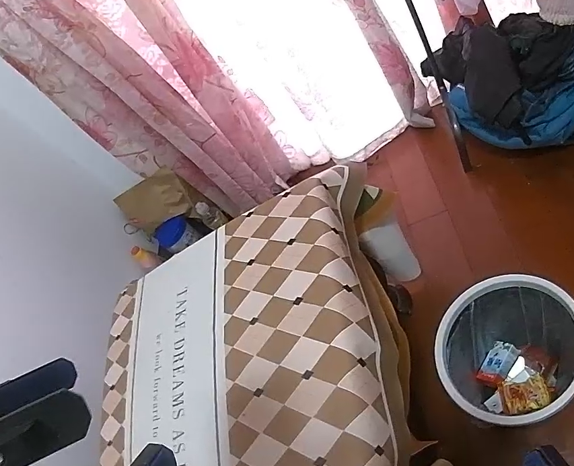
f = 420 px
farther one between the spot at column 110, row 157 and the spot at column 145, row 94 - The spot at column 110, row 157
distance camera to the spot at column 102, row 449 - 26.6 inches
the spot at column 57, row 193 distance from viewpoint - 50.6 inches
